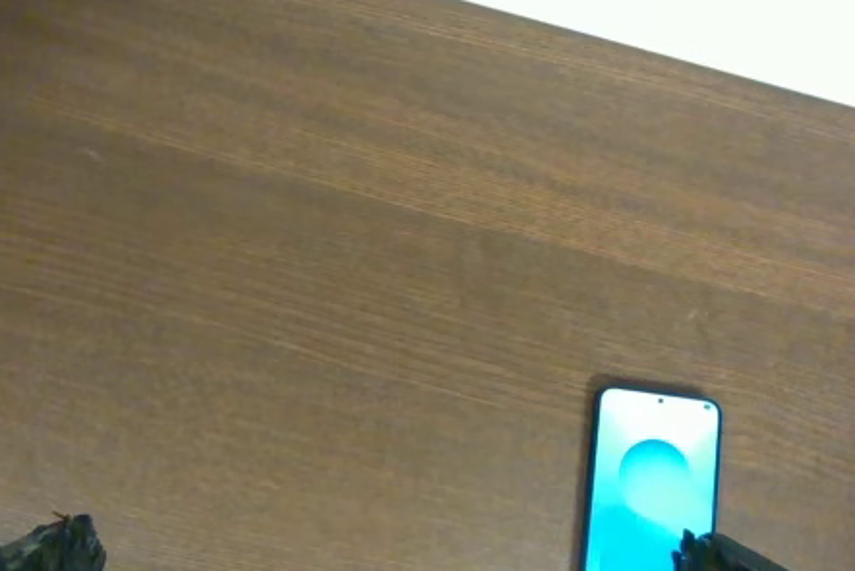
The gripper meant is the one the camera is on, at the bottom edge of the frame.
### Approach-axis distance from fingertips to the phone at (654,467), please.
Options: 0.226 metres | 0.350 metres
0.226 metres

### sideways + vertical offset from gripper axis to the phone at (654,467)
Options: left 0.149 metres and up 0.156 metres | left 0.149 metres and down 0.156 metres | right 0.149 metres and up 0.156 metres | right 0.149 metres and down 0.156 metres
right 0.149 metres and down 0.156 metres

